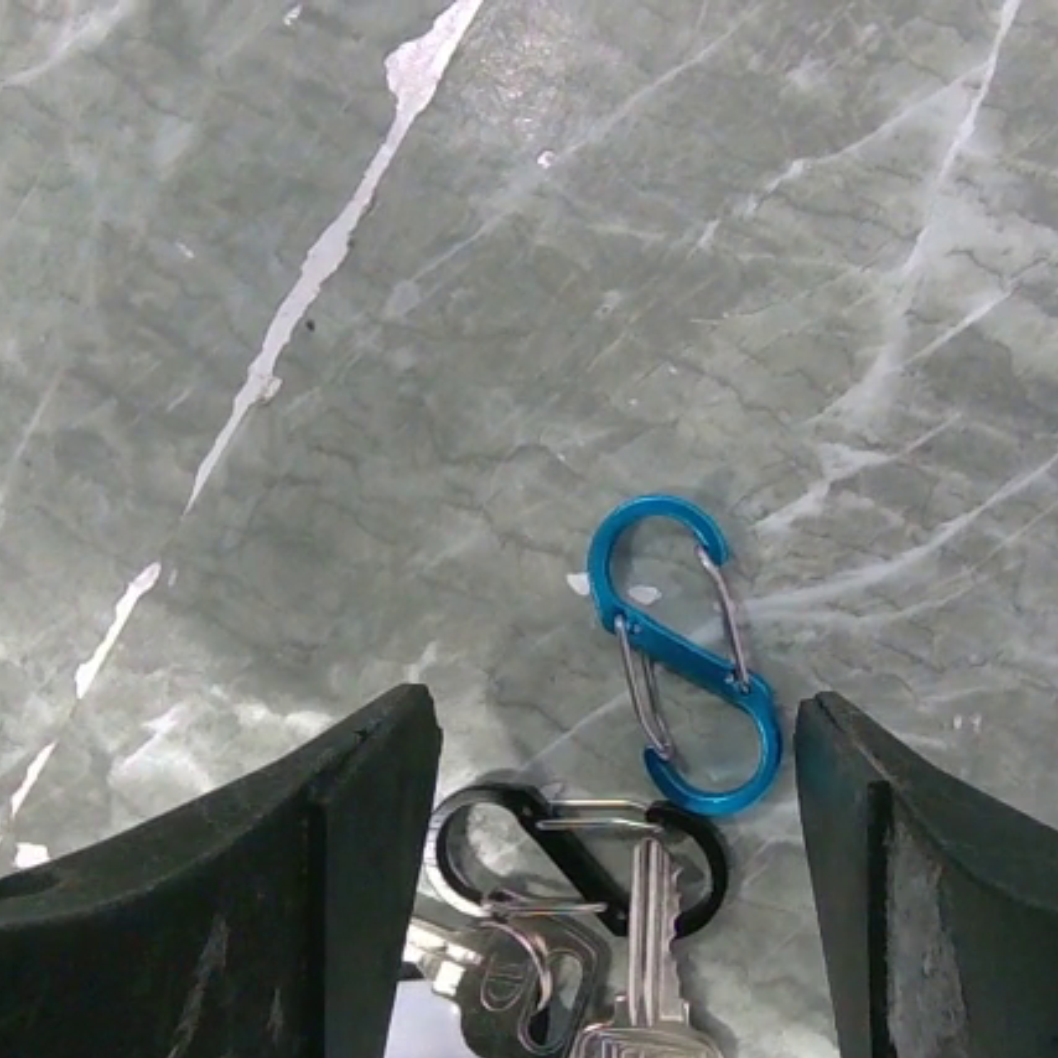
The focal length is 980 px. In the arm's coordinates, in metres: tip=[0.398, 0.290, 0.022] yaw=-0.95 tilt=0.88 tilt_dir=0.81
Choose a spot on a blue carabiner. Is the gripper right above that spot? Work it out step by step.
Blue carabiner: pixel (647, 642)
Where the gripper would land: (648, 689)
Gap right in the image ~ 0.001 m
Gap up in the image ~ 0.008 m
Image right, in the arm's axes = (cos(yaw), sin(yaw)) = (cos(-0.95), sin(-0.95)) = (0.582, -0.813)
Image up, in the arm's axes = (-sin(yaw), cos(yaw)) = (0.813, 0.582)
Move = gap right * image right + gap up * image up = 0.001 * (0.582, -0.813) + 0.008 * (0.813, 0.582) = (0.007, 0.004) m
Target = tip + move = (0.398, 0.290) + (0.007, 0.004) = (0.405, 0.294) m
Length of the move = sqrt(0.007**2 + 0.004**2) = 0.008 m
Lined up (within 0.02 m)? 0.008 < 0.02, so yes
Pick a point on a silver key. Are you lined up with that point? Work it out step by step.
Silver key: pixel (647, 1054)
Where the gripper would land: (648, 689)
Gap right in the image ~ 0.000 m
Gap up in the image ~ -0.060 m
Image right, in the arm's axes = (cos(yaw), sin(yaw)) = (cos(-0.95), sin(-0.95)) = (0.582, -0.813)
Image up, in the arm's axes = (-sin(yaw), cos(yaw)) = (0.813, 0.582)
Move = gap right * image right + gap up * image up = 0.000 * (0.582, -0.813) + (-0.060) * (0.813, 0.582) = (-0.049, -0.035) m
Target = tip + move = (0.398, 0.290) + (-0.049, -0.035) = (0.349, 0.255) m
Length of the move = sqrt((-0.049)**2 + (-0.035)**2) = 0.060 m
Lined up (within 0.02 m)? 0.060 >= 0.02, so no
